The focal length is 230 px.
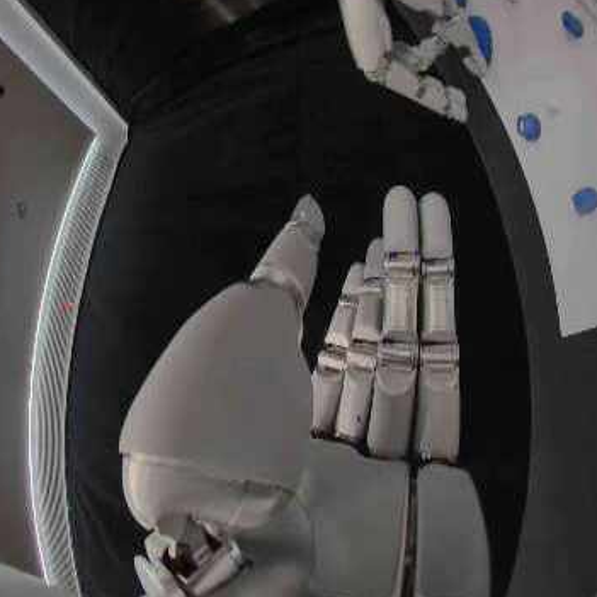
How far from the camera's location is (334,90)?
86.0cm

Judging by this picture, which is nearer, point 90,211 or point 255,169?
point 255,169

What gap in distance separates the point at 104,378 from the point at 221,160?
0.966 metres

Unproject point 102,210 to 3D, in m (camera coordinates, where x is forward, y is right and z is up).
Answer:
(1.148, -1.290, 0.477)

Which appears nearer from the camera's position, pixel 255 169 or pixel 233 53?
pixel 255 169

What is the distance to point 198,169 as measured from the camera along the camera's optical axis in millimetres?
946

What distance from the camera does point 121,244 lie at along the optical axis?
98.7cm

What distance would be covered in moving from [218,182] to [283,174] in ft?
0.948

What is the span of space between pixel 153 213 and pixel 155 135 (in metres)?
0.579

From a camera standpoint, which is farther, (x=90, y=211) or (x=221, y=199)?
(x=90, y=211)

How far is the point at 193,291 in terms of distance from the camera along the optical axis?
78.9 cm

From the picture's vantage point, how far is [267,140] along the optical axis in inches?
34.53

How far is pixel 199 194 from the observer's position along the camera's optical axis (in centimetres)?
89.9

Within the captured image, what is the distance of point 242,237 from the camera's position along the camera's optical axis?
791 mm

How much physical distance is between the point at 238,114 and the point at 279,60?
387 millimetres

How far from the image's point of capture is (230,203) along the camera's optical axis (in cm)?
84.1

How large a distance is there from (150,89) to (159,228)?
3.154 ft

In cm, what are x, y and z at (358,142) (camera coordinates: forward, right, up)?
(75.9, 22.2, 45.9)

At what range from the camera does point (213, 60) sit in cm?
108.1

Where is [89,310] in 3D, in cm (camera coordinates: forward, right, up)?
(95.0, -115.2, -5.1)

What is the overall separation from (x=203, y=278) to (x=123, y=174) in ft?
3.501
